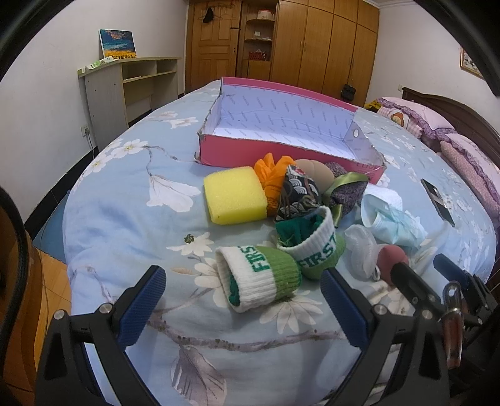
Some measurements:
Q: How wide is the yellow sponge, for grasping purposes?
A. 1.3 inches
B. 0.8 inches
C. 3.7 inches
D. 2.2 inches
A: D. 2.2 inches
Q: I want to know how far the pink box is from the camera.
A. 8.4 inches
B. 13.9 inches
A: B. 13.9 inches
Q: I need the actual distance from the pink box located at <254, 119> to the yellow sponge located at <235, 195>, not the on-screen one.
A. 9.6 inches
B. 2.1 inches
C. 4.4 inches
A: A. 9.6 inches
